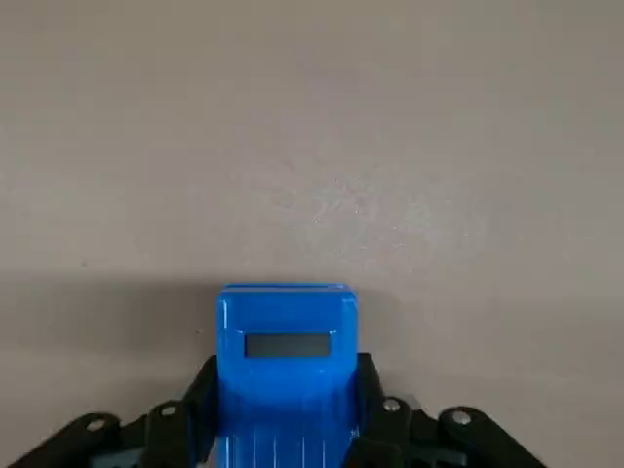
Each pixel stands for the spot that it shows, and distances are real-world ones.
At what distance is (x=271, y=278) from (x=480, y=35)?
0.16 meters

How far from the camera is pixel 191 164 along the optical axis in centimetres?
17.3

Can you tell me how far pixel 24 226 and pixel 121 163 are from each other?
0.165ft

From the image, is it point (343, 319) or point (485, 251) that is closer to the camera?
point (343, 319)

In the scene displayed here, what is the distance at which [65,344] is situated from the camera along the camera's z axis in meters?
0.16

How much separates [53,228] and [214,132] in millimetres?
84

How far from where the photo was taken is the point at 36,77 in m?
0.17

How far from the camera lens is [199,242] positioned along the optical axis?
0.558 ft

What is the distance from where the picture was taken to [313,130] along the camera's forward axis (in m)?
0.18

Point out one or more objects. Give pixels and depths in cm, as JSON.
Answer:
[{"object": "eraser", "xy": [287, 375], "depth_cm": 12.8}]

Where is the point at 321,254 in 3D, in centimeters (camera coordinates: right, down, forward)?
(0.4, 0.9, 17.2)

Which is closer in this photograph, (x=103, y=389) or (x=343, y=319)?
(x=343, y=319)

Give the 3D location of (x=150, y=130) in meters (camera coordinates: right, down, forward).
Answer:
(-0.075, -0.049, 0.173)

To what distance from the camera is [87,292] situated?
0.17m

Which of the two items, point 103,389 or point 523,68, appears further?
point 523,68

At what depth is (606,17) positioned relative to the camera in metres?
0.19

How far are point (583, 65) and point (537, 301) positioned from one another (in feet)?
0.39

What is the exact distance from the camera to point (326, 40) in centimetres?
18.1
